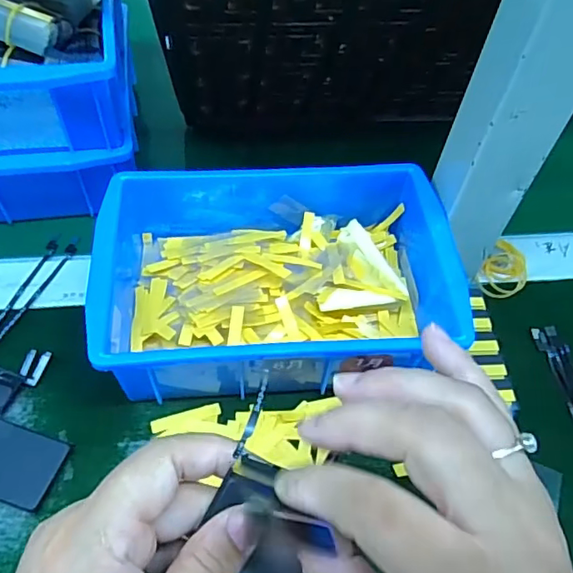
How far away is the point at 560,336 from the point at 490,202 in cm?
11.1

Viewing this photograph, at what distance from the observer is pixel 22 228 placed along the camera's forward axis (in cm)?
38.9

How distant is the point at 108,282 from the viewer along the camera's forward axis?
0.944 feet

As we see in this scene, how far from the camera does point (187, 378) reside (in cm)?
32.1

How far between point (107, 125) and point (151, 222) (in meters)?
0.068

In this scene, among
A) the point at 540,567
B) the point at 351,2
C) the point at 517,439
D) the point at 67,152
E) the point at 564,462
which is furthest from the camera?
the point at 67,152

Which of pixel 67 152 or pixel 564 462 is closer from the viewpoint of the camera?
pixel 564 462

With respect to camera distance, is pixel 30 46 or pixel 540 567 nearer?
pixel 540 567

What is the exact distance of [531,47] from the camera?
23.4 centimetres

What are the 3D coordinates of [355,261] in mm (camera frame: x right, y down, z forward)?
(45, -16, 348)

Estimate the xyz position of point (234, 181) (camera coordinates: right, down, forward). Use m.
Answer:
(-0.035, -0.070, 0.359)

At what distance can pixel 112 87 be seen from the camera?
12.92 inches

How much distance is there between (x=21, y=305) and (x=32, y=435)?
93mm

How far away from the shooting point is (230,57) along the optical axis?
34.8 cm

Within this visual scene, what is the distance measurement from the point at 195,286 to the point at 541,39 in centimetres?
22.1

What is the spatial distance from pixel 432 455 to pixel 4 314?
288 mm

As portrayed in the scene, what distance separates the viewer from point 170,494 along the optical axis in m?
0.177

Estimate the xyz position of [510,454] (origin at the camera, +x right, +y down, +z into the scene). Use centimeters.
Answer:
(6.8, 5.1, 16.3)

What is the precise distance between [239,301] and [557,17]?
211 mm

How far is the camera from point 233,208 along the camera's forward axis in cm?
37.1

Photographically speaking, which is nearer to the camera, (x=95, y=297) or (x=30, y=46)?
(x=95, y=297)

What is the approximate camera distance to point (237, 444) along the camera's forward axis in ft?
0.634

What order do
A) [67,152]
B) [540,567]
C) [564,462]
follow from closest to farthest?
[540,567] < [564,462] < [67,152]
